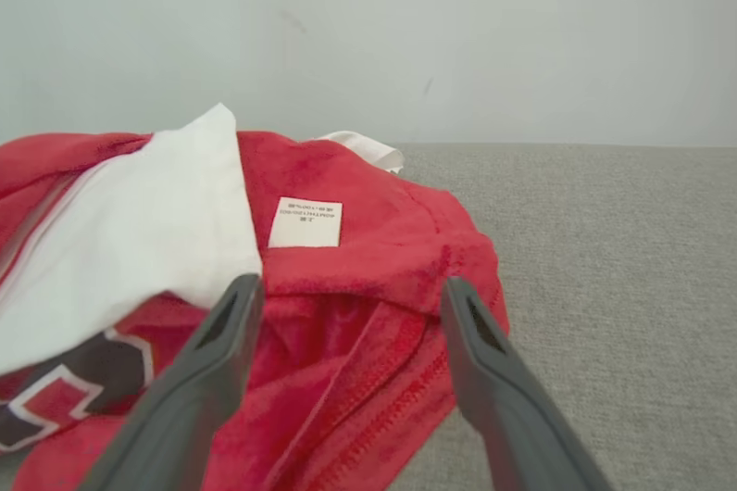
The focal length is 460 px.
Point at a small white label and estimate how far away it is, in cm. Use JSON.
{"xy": [306, 225], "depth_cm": 16.9}
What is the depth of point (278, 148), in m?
0.200
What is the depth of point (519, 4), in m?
0.454
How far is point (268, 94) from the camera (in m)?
0.571
